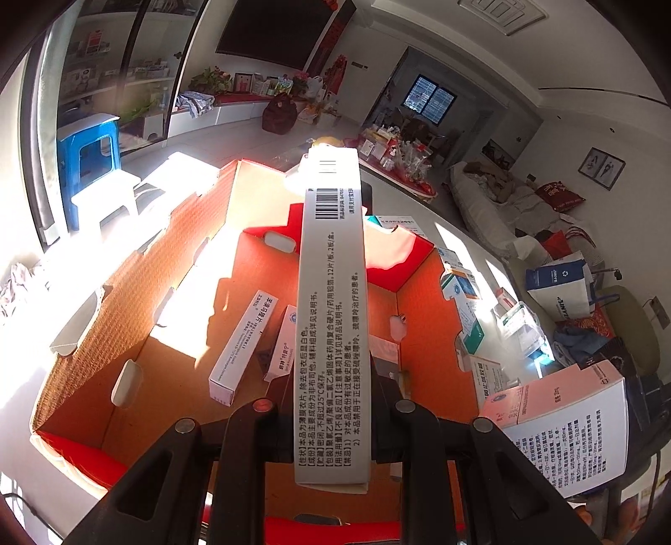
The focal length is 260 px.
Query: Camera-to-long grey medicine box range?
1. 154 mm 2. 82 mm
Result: 2.
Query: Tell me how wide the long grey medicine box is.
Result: 23 mm
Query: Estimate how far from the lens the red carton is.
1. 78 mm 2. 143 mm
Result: 2.
